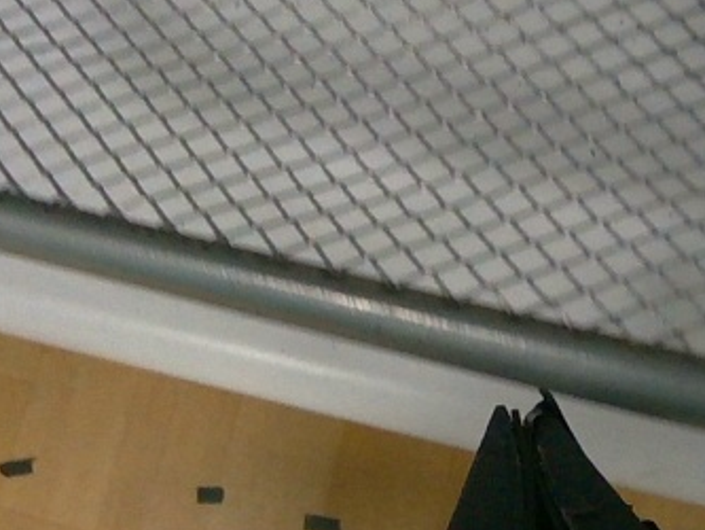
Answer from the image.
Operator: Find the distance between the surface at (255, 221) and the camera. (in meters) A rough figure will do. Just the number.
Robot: 0.18
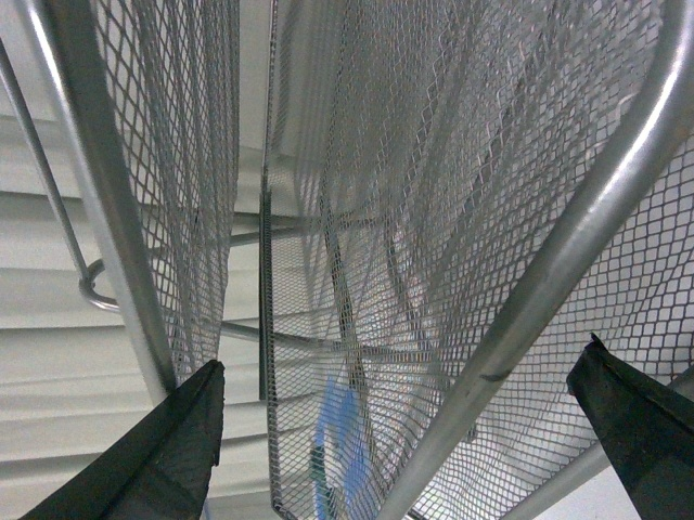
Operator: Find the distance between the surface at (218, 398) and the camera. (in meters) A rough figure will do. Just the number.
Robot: 0.09
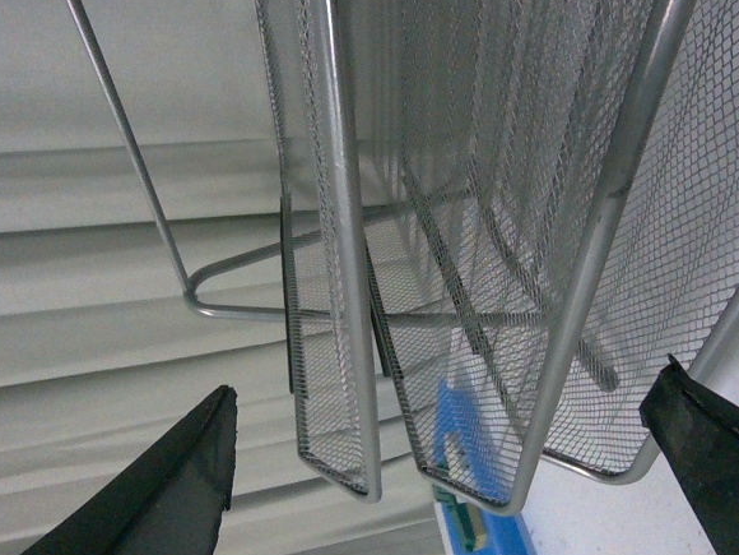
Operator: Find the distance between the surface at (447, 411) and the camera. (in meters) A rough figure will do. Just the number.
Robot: 0.25
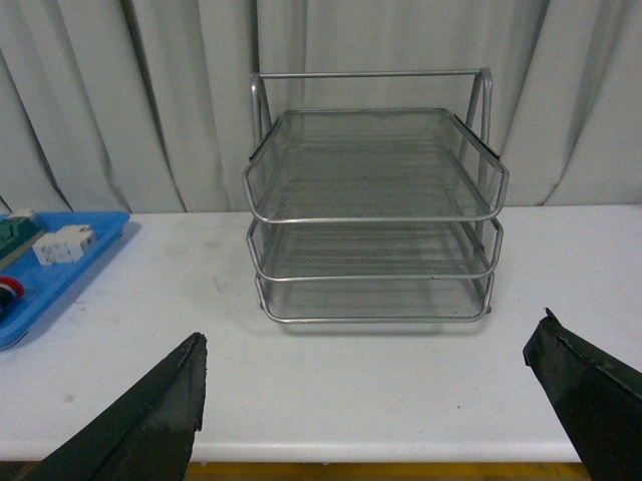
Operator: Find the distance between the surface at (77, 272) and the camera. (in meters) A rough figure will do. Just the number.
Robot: 0.56
